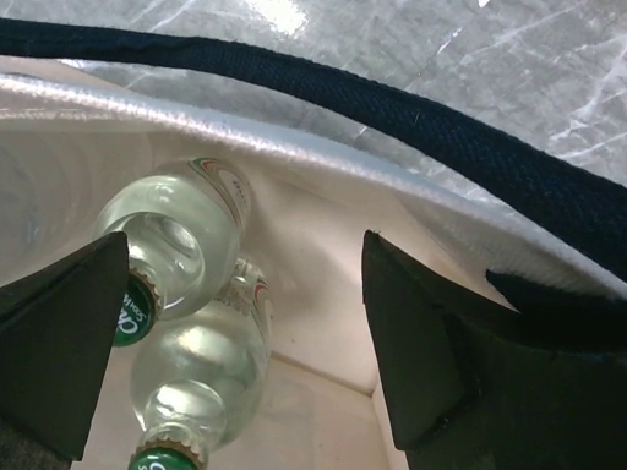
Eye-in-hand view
To line up with the green cap near (x=158, y=463), the gripper must shift left.
The camera sees the green cap near (x=158, y=463) at a depth of 16.6 cm.
